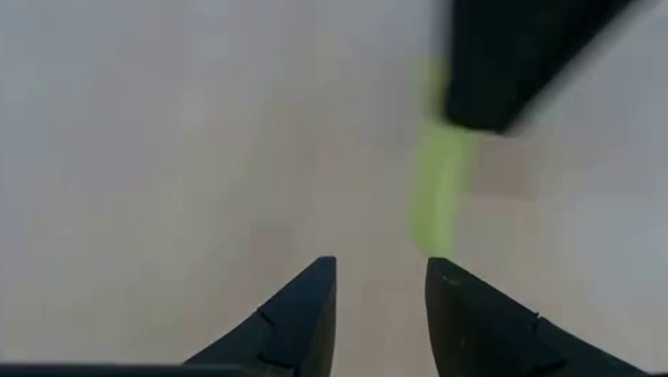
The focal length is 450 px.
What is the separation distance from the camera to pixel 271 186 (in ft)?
0.540

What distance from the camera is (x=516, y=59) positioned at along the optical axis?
0.310ft

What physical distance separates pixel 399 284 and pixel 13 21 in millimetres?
167

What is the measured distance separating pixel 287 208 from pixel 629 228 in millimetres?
140

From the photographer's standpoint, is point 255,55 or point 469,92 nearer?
point 469,92

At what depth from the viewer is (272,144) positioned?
0.167m

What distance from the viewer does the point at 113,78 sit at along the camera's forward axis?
6.44 inches

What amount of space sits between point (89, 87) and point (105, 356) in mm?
93

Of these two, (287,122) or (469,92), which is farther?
(287,122)

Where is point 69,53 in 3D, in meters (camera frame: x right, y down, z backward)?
(-0.095, -0.048, -0.163)

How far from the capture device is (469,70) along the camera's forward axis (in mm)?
99

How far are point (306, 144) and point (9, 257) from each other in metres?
0.106

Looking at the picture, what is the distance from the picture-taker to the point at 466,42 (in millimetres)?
97

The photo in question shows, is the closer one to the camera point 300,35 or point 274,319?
point 274,319

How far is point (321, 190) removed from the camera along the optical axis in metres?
0.167

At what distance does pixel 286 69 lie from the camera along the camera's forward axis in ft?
0.569

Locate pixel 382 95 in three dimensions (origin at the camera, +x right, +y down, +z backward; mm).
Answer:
(19, -36, -177)

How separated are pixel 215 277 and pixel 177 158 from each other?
4.4 centimetres

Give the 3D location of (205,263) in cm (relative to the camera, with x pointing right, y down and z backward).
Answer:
(-4.4, 2.6, -15.6)

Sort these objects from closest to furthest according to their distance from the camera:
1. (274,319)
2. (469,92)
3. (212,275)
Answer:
1. (274,319)
2. (469,92)
3. (212,275)

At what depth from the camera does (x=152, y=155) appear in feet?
0.527

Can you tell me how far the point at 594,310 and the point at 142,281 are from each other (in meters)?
0.169

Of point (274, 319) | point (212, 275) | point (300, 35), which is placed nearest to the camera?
point (274, 319)
